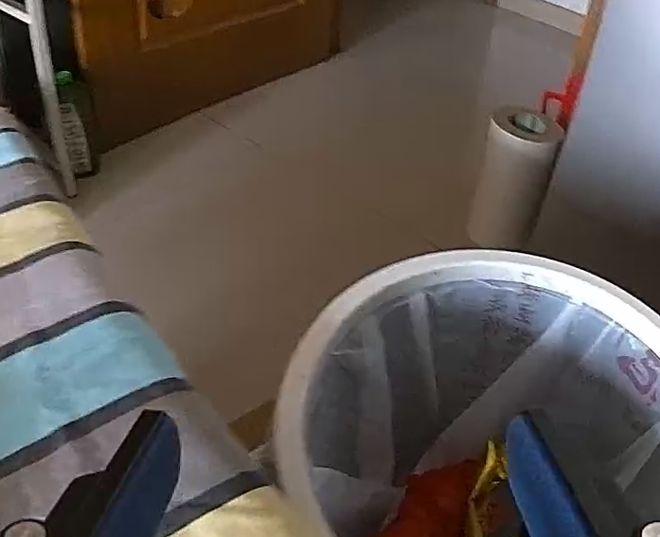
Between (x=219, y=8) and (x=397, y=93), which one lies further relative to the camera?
(x=397, y=93)

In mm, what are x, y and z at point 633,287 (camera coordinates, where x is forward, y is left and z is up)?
(728, -417, -27)

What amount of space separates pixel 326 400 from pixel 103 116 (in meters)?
1.09

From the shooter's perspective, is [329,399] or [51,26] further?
[51,26]

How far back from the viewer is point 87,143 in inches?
43.95

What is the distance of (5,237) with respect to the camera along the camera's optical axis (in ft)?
0.89

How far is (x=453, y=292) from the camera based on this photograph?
342mm

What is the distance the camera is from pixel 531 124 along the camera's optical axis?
97.3 centimetres

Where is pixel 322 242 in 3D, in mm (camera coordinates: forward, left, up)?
(1072, 14, 47)

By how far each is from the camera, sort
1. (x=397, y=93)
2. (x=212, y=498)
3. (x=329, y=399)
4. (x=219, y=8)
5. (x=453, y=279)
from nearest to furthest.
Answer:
1. (x=212, y=498)
2. (x=329, y=399)
3. (x=453, y=279)
4. (x=219, y=8)
5. (x=397, y=93)

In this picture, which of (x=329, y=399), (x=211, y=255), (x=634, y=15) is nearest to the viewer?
(x=329, y=399)

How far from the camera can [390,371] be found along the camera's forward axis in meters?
0.35

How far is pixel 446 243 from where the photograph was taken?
1.09m

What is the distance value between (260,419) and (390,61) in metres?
1.29

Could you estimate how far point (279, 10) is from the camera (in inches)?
55.57

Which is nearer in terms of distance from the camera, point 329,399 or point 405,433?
point 329,399

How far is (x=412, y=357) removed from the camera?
1.175 ft

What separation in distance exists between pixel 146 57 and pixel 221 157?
0.946 ft

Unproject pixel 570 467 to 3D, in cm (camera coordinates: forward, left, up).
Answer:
(8.9, -4.1, -3.4)

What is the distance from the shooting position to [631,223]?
0.69 metres

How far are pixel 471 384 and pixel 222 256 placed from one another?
70.5cm

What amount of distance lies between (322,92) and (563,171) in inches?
35.72

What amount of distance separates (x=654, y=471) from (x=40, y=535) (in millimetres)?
340
